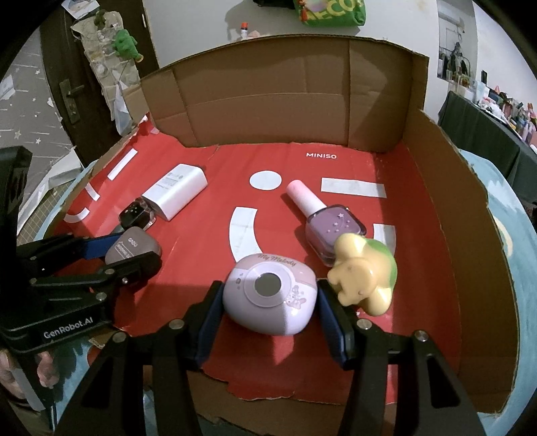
Side to side, the width of the lilac compact near (270, 298) is about 50mm.
Along the camera's viewing axis, the yellow-green figurine near (364, 278) is 87mm out.
In this image, the depth of the lilac compact near (270, 298) is roughly 97mm.
